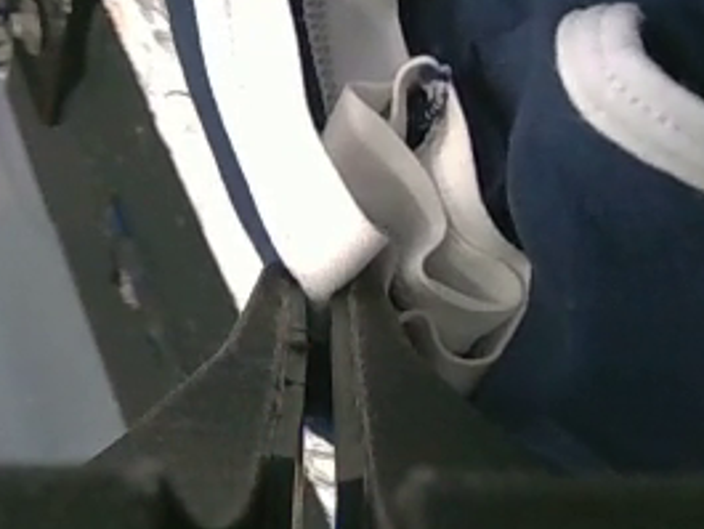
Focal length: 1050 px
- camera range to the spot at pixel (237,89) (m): 0.131
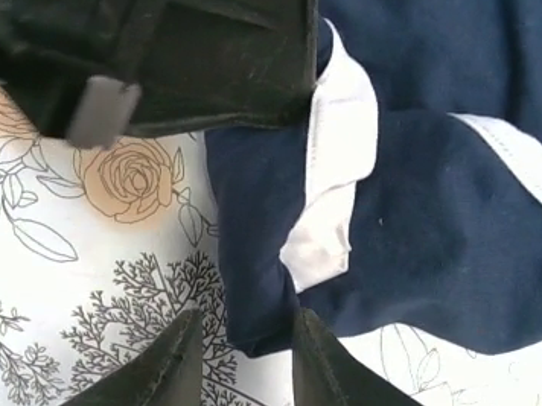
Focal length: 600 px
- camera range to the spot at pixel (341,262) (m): 0.151
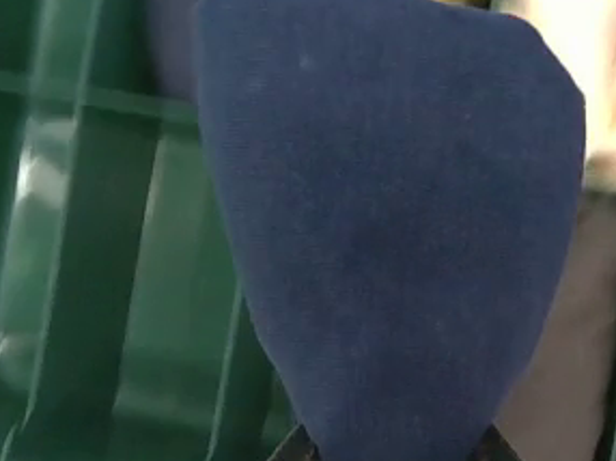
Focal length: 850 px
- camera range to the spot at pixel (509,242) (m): 0.120
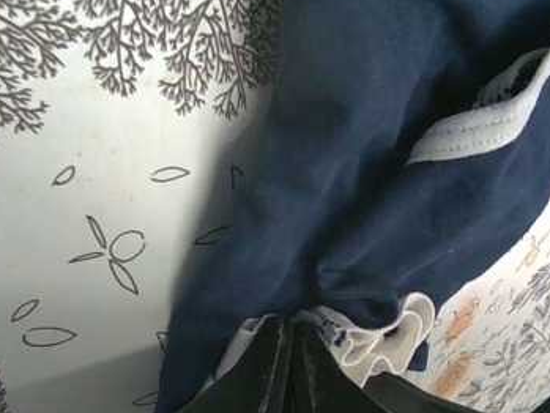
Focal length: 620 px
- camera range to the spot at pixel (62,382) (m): 0.115
